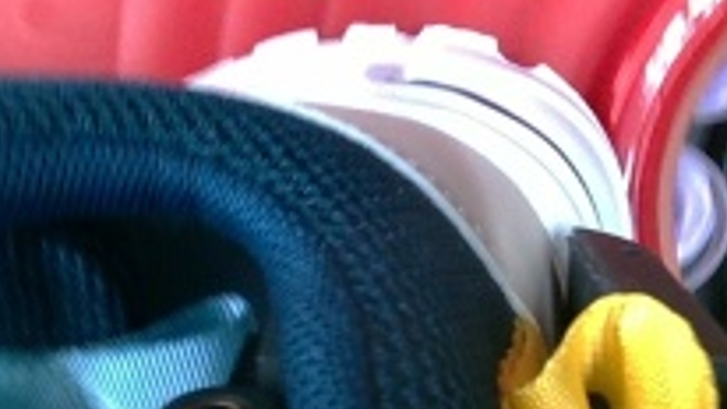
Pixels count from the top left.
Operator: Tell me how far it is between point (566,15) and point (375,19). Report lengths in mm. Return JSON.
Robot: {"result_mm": 39}
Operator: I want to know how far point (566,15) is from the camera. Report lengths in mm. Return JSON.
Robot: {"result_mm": 155}
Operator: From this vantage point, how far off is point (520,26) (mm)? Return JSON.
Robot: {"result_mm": 158}
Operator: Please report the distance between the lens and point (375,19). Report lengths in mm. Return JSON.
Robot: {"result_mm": 162}
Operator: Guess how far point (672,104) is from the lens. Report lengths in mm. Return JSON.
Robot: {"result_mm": 146}
